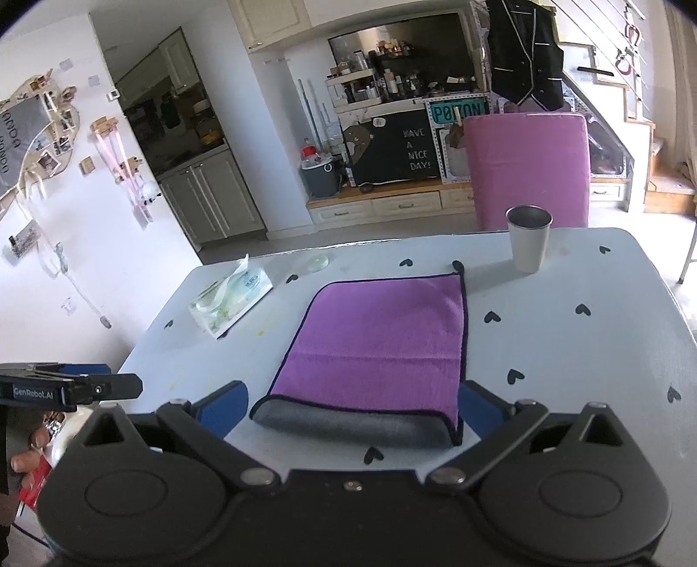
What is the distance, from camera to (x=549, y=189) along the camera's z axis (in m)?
1.58

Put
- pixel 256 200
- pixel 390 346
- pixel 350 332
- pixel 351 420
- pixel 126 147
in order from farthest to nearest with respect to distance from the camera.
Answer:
pixel 256 200 > pixel 126 147 > pixel 350 332 > pixel 390 346 > pixel 351 420

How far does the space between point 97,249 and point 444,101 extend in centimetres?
197.0

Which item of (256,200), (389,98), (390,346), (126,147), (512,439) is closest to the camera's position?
(512,439)

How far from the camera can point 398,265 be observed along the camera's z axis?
0.66m

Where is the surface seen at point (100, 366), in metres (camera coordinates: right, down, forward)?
(-0.261, 0.065, 0.254)

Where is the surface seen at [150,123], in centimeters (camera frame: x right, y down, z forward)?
(-213.2, -187.3, 250.0)

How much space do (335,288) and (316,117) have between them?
7.433 ft

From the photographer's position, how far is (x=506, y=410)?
0.09m

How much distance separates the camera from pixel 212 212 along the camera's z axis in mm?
2638

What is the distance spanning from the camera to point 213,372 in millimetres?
571

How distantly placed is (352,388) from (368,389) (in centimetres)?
2.5

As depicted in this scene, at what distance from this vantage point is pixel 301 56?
1973 millimetres

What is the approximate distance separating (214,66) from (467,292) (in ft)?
7.68

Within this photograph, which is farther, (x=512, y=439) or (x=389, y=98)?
(x=389, y=98)

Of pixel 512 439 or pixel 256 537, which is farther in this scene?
pixel 512 439

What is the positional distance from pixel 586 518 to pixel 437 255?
637mm

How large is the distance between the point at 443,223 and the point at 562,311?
1.78m

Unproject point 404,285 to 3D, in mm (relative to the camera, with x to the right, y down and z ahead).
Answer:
(91, -33, 601)

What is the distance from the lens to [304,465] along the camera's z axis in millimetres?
390

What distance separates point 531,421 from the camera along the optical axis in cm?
7.3

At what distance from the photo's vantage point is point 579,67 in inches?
46.26

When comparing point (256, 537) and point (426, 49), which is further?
point (426, 49)
